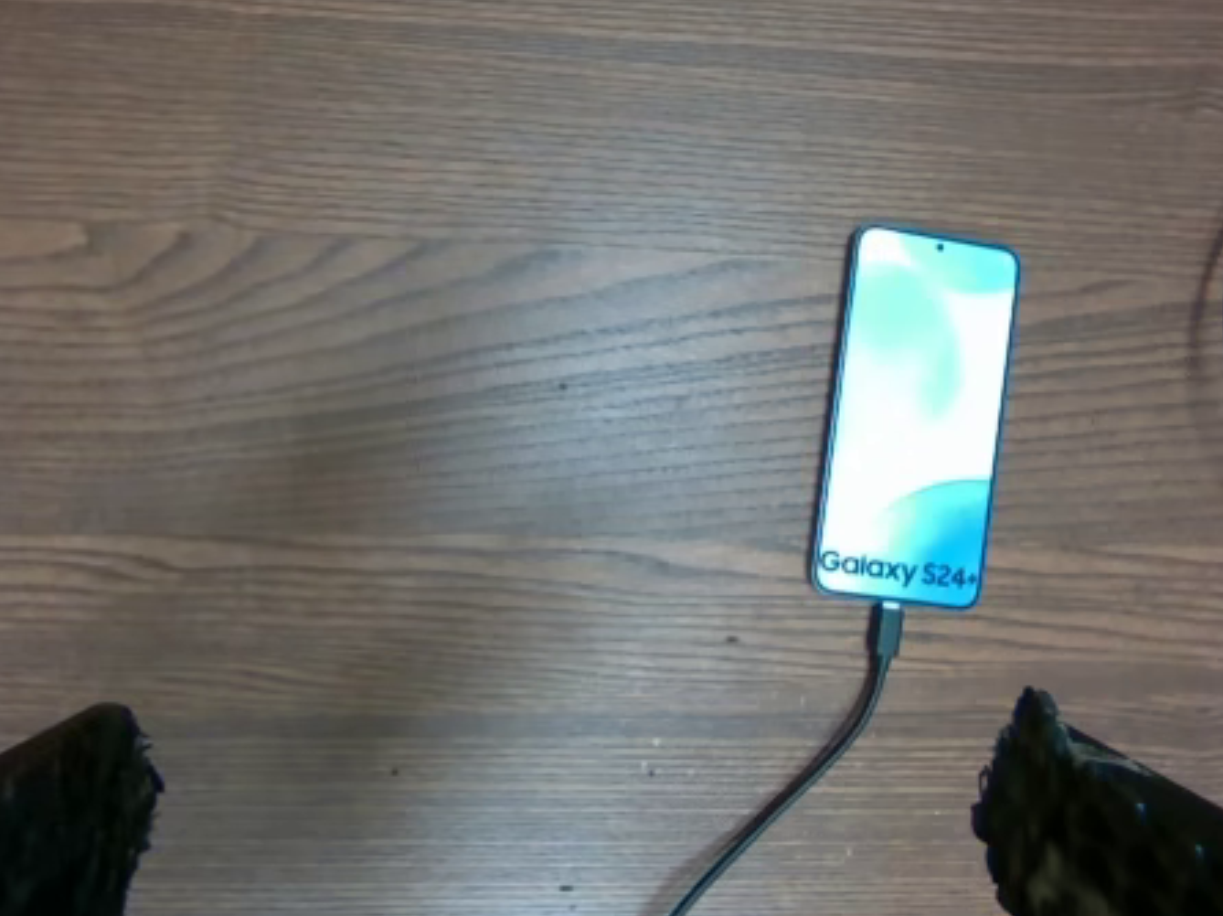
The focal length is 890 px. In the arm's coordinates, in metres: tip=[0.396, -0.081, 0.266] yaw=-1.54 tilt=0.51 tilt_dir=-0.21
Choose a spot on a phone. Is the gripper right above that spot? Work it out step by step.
Phone: at (930, 294)
Going straight down, the gripper lands at: (492, 549)
Offset right in the picture ~ 0.186 m
Offset up in the picture ~ 0.111 m
Picture right, in the arm's axes = (cos(yaw), sin(yaw)) = (cos(-1.54), sin(-1.54)) = (0.031, -1.000)
Picture up, in the arm's axes = (-sin(yaw), cos(yaw)) = (1.000, 0.031)
Move = offset right * picture right + offset up * picture up = 0.186 * (0.031, -1.000) + 0.111 * (1.000, 0.031) = (0.117, -0.183) m
New position = tip + move = (0.396, -0.081) + (0.117, -0.183) = (0.513, -0.264) m
Length of the move = sqrt(0.117**2 + (-0.183)**2) = 0.217 m
Lined up (within 0.02 m)? 0.217 >= 0.02, so no
